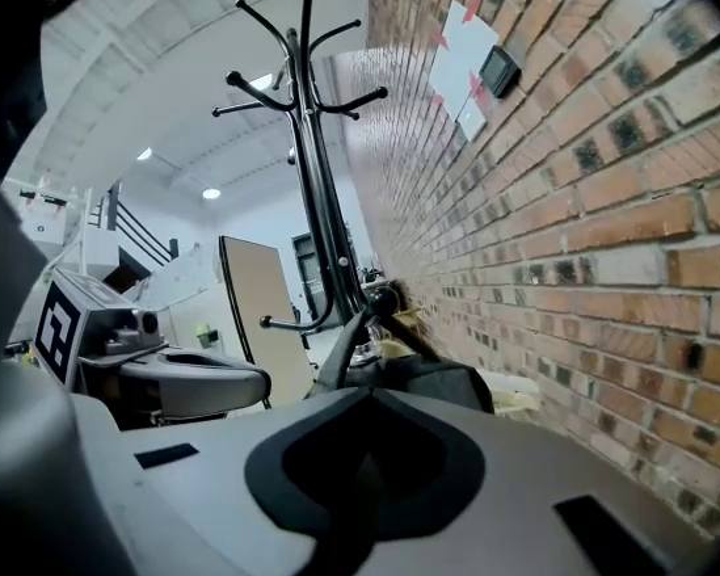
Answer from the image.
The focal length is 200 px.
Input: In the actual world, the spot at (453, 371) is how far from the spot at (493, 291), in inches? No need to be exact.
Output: 19 in
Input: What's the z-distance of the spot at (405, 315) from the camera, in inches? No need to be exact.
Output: 63 in
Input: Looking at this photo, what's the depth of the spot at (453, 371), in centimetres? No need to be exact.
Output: 16 cm
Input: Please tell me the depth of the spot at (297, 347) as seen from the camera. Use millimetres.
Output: 2012 mm
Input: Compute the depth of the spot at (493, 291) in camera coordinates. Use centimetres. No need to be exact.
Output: 53 cm
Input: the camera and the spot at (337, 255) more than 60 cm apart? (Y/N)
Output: N
